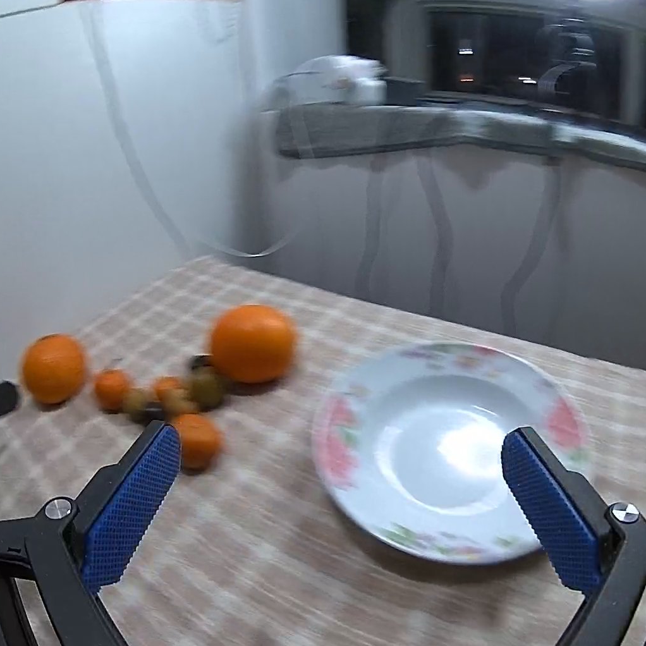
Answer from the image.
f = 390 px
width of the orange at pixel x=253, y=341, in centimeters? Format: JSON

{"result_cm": 6.9}

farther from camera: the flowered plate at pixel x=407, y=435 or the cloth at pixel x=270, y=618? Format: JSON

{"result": "flowered plate"}

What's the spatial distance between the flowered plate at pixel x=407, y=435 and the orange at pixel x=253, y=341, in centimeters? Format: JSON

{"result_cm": 13.3}

